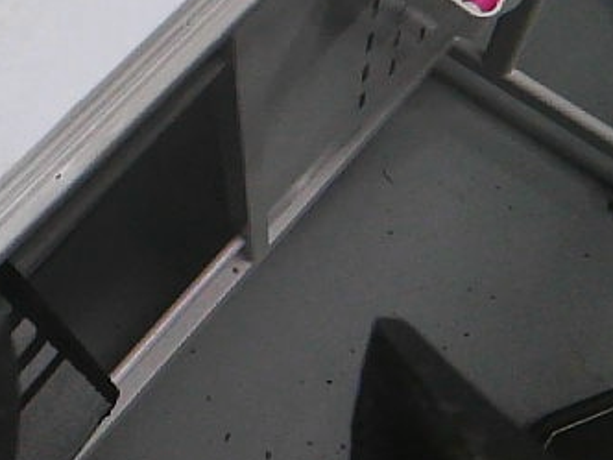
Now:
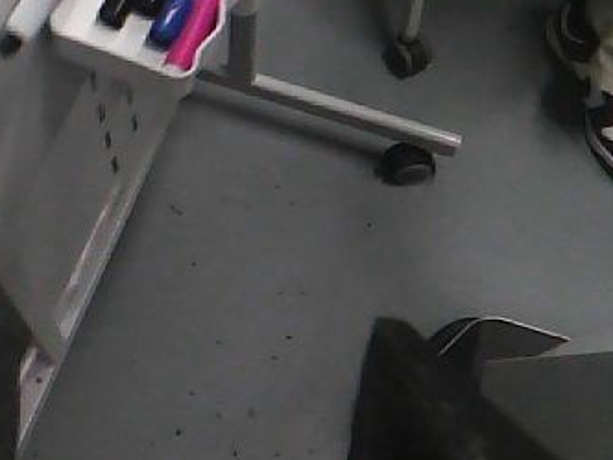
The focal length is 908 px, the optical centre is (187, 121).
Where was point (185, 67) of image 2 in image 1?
[485, 8]
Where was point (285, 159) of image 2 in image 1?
[515, 162]
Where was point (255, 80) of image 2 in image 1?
[509, 74]
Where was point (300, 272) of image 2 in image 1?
[496, 276]
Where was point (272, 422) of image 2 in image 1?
hidden
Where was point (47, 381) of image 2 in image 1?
[241, 274]
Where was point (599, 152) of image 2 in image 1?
out of view
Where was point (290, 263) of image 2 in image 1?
[489, 264]
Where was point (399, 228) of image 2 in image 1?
out of view
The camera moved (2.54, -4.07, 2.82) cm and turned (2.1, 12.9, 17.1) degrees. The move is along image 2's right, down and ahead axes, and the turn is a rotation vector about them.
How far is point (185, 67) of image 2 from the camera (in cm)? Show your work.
In image 1: (485, 8)
Lens distortion: small
With the camera's turn undone = (485, 8) rotated by (-2.1, -12.9, -17.1) degrees = (234, -4)
Shift in y = -4 − 67 = -71 px
Pixels from centre = -4 − 121 = -125 px
Depth = (focal length × move down − pixels from centre × move ahead) ÷ shift = (908 × (-4.07) − (-125) × 2.82) ÷ (-71) = (-3695.56 − (-352.5)) ÷ (-71) = -3343.06 ÷ (-71) = 47.1 cm
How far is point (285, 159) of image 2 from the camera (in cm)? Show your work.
In image 1: (515, 162)
Lens distortion: small
With the camera's turn undone = (515, 162) rotated by (-2.1, -12.9, -17.1) degrees = (303, 128)
Shift in y = 128 − 159 = -31 px
Pixels from centre = 128 − 121 = 7 px
Depth = (focal length × move down − pixels from centre × move ahead) ÷ shift = (908 × (-4.07) − 7 × 2.82) ÷ (-31) = (-3695.56 − 19.74) ÷ (-31) = -3715.3 ÷ (-31) = 119.8 cm
